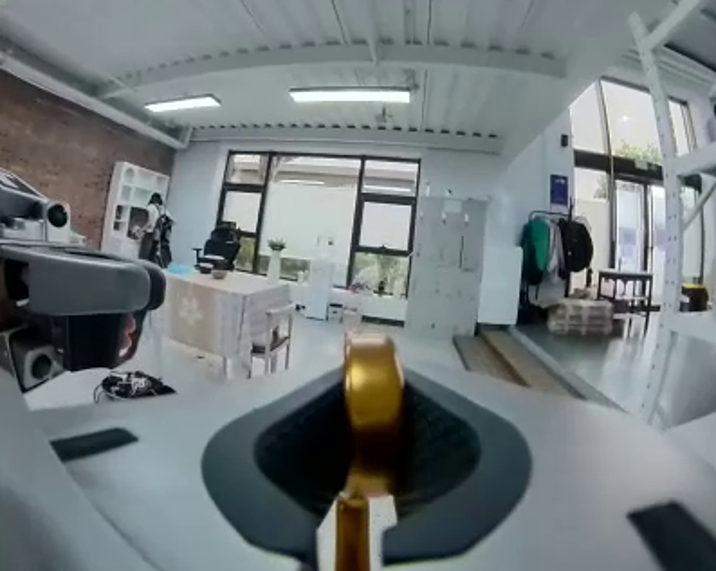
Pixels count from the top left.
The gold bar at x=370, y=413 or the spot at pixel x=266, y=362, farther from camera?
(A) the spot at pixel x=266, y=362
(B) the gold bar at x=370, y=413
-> A
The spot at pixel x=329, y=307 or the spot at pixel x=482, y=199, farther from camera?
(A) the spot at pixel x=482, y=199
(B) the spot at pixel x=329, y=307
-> B
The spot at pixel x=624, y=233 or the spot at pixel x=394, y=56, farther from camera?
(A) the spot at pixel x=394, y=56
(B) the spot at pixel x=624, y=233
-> B
